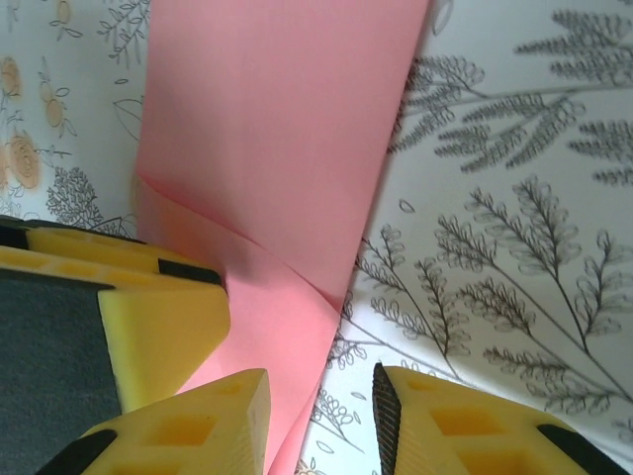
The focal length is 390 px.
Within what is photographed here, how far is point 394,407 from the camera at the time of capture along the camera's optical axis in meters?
0.073

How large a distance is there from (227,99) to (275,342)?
8.0 centimetres

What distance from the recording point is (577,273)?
82mm

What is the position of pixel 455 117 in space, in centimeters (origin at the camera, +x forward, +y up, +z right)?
(8.7, 2.7, 3.1)

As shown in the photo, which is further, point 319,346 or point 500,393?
point 319,346

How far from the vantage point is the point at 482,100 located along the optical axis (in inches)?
3.30

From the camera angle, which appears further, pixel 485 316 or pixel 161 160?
pixel 161 160

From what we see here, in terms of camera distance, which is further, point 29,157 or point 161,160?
point 29,157

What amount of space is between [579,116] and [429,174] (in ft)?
0.104

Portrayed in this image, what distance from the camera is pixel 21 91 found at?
0.181 meters

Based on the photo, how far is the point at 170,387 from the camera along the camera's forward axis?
97 millimetres

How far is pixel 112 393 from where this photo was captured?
8.7 centimetres

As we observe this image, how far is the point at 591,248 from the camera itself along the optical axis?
0.079 meters

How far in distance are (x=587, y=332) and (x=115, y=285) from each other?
0.349 feet

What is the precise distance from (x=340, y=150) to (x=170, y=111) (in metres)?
0.068

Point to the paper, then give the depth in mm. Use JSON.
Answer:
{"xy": [277, 148], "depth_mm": 114}

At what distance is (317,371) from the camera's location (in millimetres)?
123

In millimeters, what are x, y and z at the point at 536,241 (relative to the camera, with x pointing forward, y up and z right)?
(84, -1, 48)
